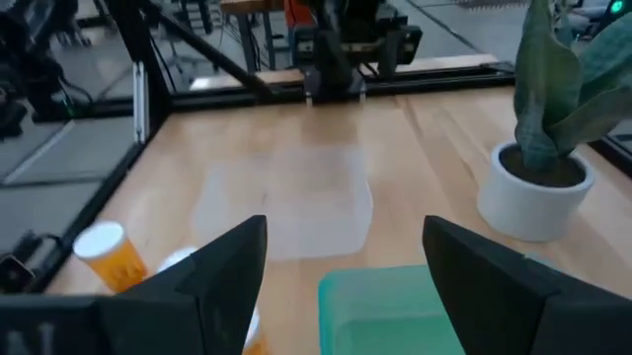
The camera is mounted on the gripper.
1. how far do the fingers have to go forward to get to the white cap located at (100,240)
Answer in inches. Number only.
6.7
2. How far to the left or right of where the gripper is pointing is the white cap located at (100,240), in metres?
left 0.217
